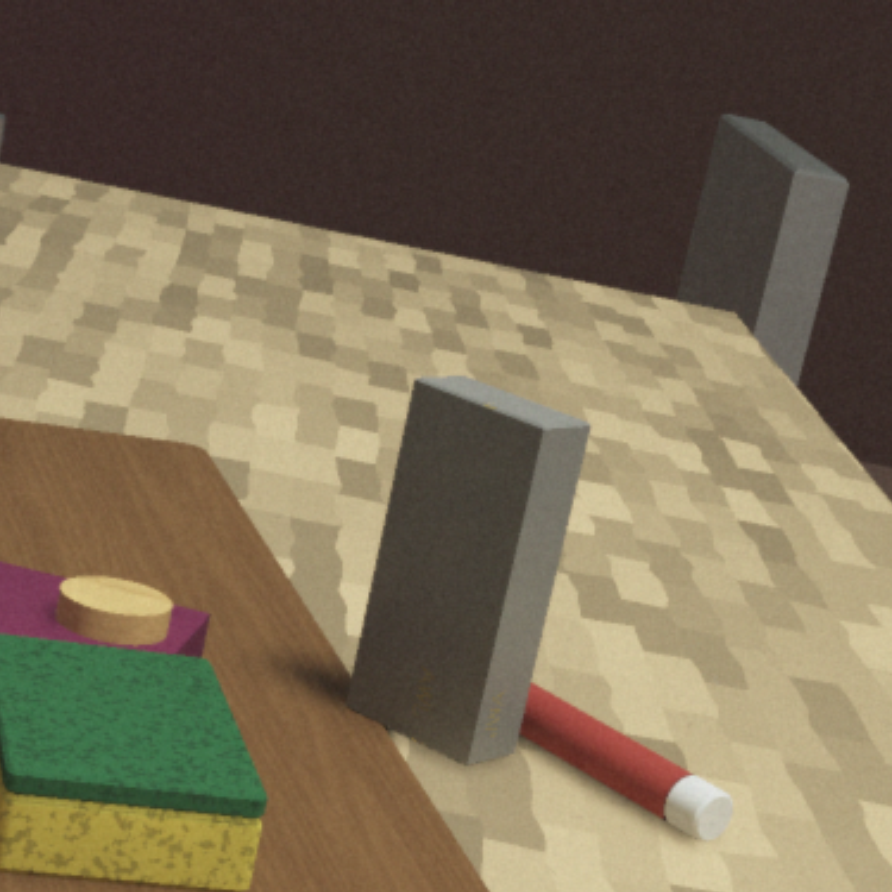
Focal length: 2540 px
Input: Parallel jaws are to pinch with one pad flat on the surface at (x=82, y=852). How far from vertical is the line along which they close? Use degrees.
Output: 90
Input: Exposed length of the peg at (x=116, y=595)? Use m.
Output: 0.009
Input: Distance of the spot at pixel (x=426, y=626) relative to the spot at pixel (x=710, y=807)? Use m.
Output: 0.094
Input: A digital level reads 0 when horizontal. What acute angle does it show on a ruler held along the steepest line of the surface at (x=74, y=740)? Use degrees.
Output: 0
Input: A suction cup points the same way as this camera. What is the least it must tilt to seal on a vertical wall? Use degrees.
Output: 13
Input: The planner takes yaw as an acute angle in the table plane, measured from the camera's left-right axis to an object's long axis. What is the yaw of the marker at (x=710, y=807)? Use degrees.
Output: 50
